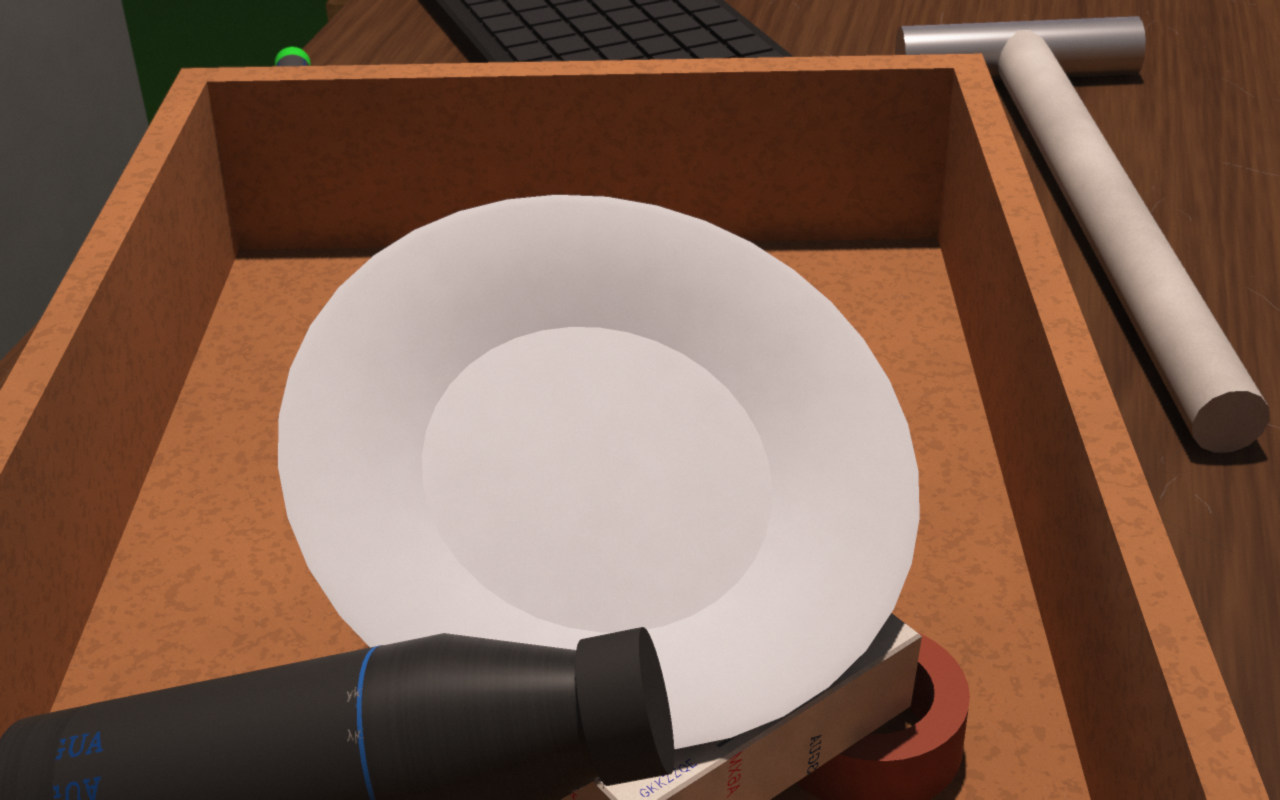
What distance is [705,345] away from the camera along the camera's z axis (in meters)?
0.44

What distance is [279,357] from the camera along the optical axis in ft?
1.93

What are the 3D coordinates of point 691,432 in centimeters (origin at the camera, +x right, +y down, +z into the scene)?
(1.3, 0.8, 42.9)

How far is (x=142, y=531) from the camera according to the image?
0.51 meters

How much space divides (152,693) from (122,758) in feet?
0.06

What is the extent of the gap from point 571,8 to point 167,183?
302mm

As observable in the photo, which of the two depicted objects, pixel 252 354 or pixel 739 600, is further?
pixel 252 354

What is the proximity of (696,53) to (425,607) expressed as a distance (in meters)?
0.44

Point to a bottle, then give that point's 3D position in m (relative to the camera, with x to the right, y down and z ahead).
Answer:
[367, 728], at (-0.053, 0.064, 0.321)

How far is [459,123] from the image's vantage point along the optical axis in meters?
0.62

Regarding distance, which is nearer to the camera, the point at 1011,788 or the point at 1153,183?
the point at 1011,788

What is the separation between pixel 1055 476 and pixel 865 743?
9.6cm

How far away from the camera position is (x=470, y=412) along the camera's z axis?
0.42m

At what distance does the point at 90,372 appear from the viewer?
1.590 feet

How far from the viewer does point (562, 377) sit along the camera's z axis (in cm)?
43.1

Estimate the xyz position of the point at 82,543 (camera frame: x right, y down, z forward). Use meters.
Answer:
(-0.161, 0.042, 0.476)

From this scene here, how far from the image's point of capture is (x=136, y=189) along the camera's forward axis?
21.34 inches

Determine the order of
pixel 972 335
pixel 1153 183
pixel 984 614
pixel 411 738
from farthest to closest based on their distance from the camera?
pixel 1153 183
pixel 972 335
pixel 984 614
pixel 411 738
